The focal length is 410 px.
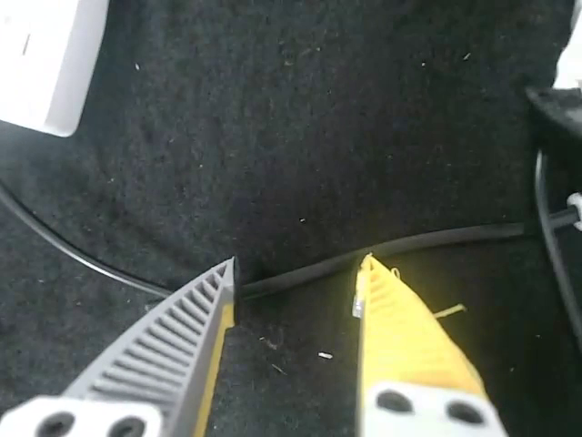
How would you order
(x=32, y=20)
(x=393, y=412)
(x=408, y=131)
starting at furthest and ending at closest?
(x=408, y=131) > (x=32, y=20) > (x=393, y=412)

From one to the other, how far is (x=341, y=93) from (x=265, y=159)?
3.1 cm

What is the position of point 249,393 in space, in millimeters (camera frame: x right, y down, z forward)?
(-10, 56, 130)

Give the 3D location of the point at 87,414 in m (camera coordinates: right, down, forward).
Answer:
(-0.033, 0.034, 0.070)

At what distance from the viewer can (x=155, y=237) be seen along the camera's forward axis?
0.422 ft

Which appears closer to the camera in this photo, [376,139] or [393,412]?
[393,412]

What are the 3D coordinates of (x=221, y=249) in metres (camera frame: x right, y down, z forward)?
(-0.019, 0.011, 0.129)

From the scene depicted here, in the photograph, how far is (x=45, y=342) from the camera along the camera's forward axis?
13.0cm

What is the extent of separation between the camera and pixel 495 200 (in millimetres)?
127

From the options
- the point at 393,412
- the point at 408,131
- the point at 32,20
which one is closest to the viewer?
the point at 393,412

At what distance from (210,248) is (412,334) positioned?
66 millimetres

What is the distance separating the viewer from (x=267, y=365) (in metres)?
0.130

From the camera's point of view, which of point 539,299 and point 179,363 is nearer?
point 179,363

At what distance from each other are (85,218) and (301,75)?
3.13 inches

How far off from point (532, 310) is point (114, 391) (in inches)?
4.70

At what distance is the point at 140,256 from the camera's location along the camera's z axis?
129 mm

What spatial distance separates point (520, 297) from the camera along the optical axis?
0.419ft

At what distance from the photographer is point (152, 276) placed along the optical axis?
0.424 feet

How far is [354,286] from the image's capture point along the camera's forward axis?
128 millimetres

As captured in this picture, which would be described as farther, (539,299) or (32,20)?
(539,299)

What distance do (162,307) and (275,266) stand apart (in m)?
0.039

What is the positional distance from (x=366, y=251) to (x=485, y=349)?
0.155 ft

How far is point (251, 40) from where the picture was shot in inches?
4.97
